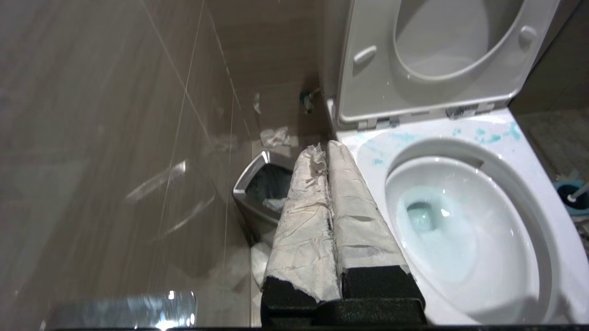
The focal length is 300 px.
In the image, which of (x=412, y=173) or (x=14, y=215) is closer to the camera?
(x=14, y=215)

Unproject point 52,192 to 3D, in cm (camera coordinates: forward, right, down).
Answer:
(23.9, -19.8, 1.7)

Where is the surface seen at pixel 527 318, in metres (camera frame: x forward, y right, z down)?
(0.474, 0.371, 0.237)

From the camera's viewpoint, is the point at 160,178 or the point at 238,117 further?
the point at 238,117

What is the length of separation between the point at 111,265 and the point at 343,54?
18.46 inches

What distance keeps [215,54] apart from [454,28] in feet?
1.874

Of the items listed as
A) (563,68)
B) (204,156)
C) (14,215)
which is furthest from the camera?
(563,68)

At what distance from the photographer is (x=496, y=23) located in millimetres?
540

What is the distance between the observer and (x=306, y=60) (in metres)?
0.913

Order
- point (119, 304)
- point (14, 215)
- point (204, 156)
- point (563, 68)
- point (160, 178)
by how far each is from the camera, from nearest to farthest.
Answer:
1. point (14, 215)
2. point (119, 304)
3. point (160, 178)
4. point (204, 156)
5. point (563, 68)

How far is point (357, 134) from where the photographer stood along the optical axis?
0.671 metres

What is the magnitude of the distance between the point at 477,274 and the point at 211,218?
21.82 inches

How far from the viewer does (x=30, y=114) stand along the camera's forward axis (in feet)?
0.741

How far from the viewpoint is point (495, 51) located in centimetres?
55.0

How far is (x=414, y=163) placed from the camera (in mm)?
720

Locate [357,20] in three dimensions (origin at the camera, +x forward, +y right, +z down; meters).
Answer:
(0.488, 0.101, -0.248)

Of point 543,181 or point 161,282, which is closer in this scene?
point 161,282

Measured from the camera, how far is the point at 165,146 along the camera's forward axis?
0.449 meters

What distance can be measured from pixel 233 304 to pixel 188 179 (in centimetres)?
34.6

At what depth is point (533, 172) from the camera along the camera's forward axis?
1.889 feet

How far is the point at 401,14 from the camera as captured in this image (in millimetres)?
512

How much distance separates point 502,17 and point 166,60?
1.949 feet

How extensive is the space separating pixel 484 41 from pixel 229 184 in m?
0.653
